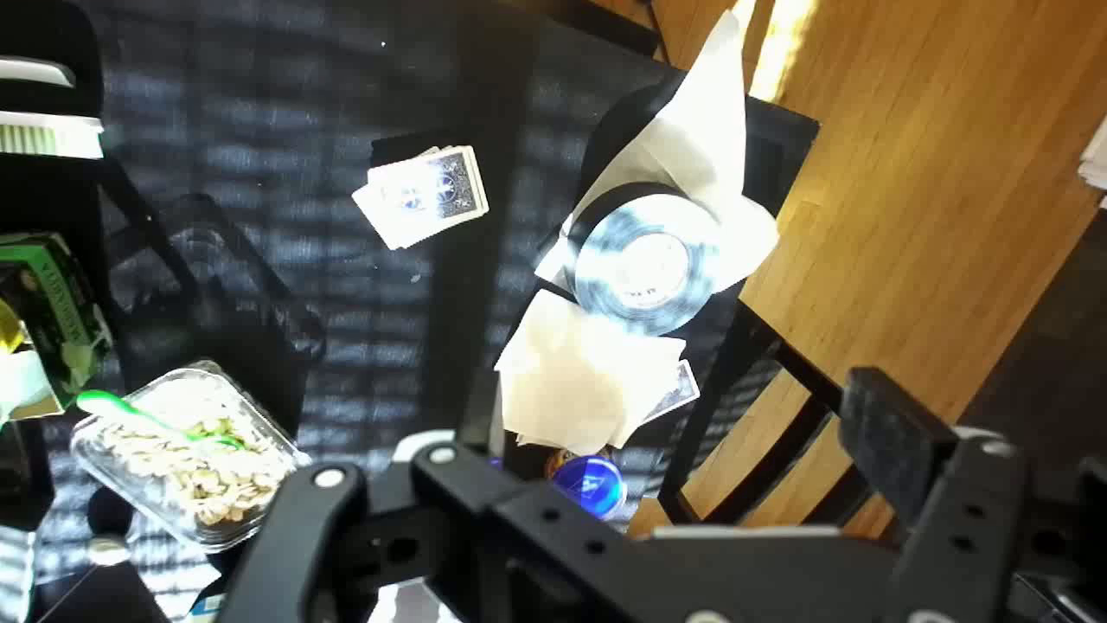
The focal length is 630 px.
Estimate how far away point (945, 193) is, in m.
1.678
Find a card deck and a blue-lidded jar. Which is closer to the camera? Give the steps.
Card deck: at (424, 195), depth ≈ 58.5 cm
Blue-lidded jar: at (591, 484), depth ≈ 73.6 cm
Compare the depths: 58.5 < 73.6
Closer: card deck
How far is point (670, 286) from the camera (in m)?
0.653
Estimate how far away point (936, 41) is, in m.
1.483
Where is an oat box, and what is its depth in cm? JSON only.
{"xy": [195, 454], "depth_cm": 60.4}
